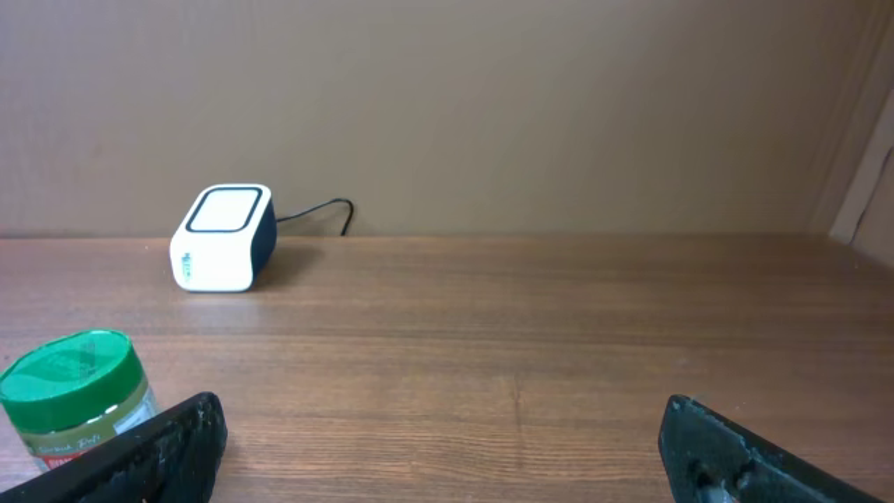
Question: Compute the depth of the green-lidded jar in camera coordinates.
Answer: 9.8 inches

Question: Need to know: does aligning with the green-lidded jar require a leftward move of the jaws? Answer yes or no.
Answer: Yes

